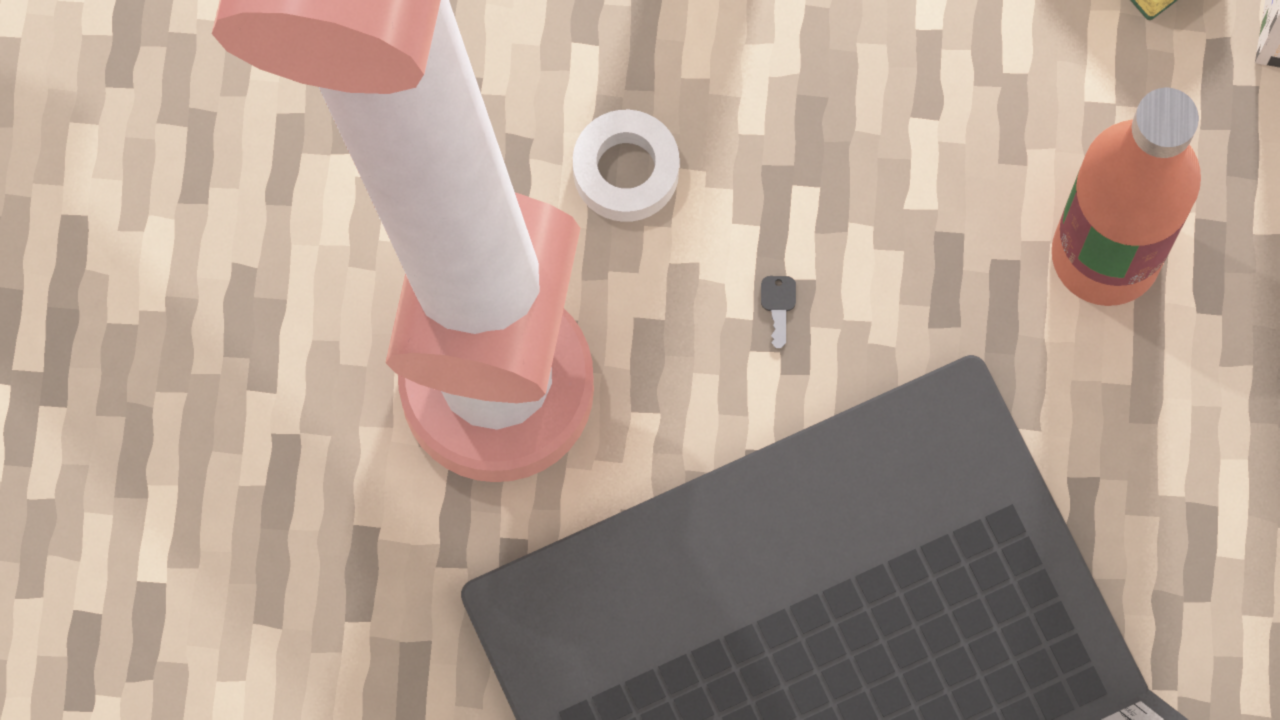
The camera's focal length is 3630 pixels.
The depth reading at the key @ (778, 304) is 1.95m.
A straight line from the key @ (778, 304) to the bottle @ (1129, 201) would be 0.23m long.
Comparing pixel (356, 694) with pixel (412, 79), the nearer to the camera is pixel (412, 79).
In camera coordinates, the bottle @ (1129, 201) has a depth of 1.80m.
